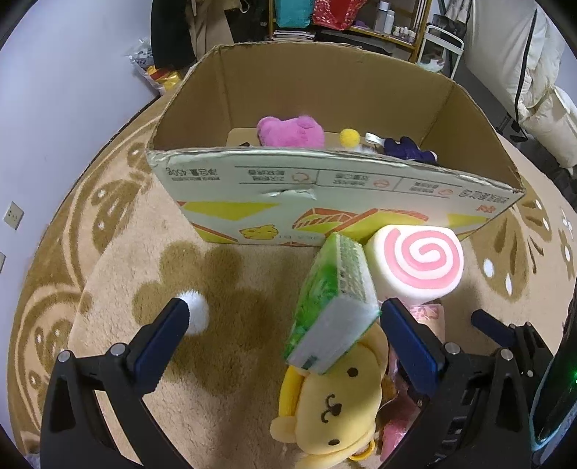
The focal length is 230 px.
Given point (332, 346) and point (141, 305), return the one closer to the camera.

point (332, 346)

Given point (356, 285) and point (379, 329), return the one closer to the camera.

point (356, 285)

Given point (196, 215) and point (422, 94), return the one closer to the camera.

point (196, 215)

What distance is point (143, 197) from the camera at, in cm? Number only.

20.2

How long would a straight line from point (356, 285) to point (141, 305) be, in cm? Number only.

16.8

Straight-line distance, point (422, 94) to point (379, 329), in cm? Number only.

22.9

